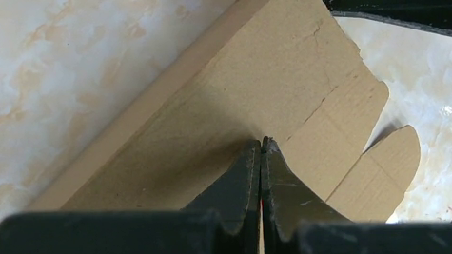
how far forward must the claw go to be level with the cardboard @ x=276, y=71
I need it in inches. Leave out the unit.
1.0
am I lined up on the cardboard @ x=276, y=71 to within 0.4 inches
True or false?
False.
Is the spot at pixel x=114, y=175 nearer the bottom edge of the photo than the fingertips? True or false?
True.
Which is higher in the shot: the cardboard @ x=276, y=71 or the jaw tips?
The cardboard @ x=276, y=71.
